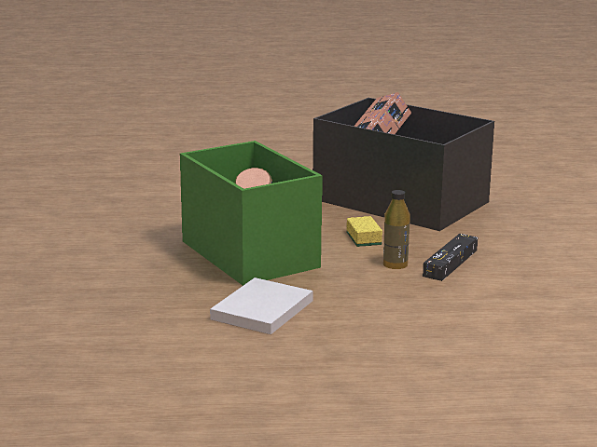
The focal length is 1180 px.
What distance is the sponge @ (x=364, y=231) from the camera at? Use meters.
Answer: I'd say 2.77 meters.
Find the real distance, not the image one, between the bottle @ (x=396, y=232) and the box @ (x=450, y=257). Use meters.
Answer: Around 0.13 meters.
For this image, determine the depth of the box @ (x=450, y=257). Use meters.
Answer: It's about 2.63 meters away.
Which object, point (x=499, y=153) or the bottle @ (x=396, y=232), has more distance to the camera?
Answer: The farther one is point (x=499, y=153).
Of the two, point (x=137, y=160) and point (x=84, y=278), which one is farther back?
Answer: Point (x=137, y=160).
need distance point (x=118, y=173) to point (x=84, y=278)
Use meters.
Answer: Estimated: 0.72 meters.
